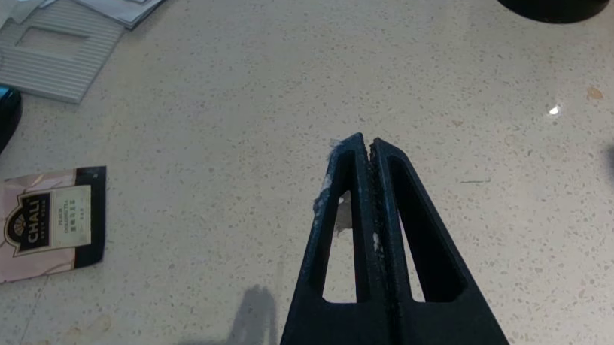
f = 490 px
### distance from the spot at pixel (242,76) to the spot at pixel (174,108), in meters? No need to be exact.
0.07 m

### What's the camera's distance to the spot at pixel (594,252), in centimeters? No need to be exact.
36 cm

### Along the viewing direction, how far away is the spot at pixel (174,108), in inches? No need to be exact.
17 in

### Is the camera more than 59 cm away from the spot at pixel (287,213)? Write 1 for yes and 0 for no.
0

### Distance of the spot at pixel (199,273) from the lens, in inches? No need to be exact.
14 in

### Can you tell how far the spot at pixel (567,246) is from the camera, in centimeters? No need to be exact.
36 cm

